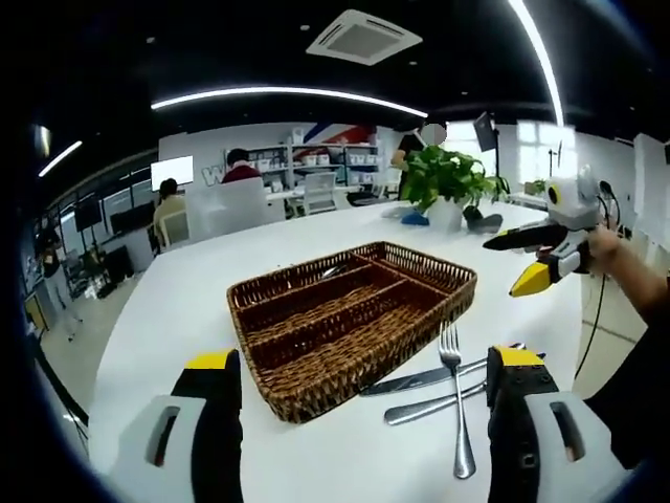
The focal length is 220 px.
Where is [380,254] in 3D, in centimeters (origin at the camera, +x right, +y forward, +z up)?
(5.5, 50.1, 0.9)

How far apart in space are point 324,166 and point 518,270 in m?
4.46

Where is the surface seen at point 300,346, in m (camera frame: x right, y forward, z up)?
(-0.066, 0.244, -0.105)

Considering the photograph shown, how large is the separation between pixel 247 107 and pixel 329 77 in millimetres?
1862

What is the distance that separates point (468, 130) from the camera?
3712 mm

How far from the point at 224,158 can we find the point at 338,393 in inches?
187.75

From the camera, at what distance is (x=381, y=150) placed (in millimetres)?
5144

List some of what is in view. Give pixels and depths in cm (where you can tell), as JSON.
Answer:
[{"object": "potted plant", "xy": [448, 180], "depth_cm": 64.8}, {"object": "fork", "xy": [463, 455]}, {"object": "brown wicker tray", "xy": [351, 314], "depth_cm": 28.1}, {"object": "white counter", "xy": [157, 314]}, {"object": "spoon", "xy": [333, 270]}]

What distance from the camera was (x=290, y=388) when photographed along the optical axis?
202mm

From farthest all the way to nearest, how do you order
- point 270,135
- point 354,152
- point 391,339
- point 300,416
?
1. point 354,152
2. point 270,135
3. point 391,339
4. point 300,416

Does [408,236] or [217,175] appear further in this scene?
[217,175]

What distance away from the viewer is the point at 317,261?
0.42 metres

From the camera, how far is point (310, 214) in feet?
8.60

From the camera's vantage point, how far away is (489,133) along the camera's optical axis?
147.6 centimetres

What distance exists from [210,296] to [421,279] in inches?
17.20

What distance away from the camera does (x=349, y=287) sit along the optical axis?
14.80 inches

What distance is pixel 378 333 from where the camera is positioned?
0.926 ft

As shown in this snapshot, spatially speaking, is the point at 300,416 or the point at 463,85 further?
the point at 463,85
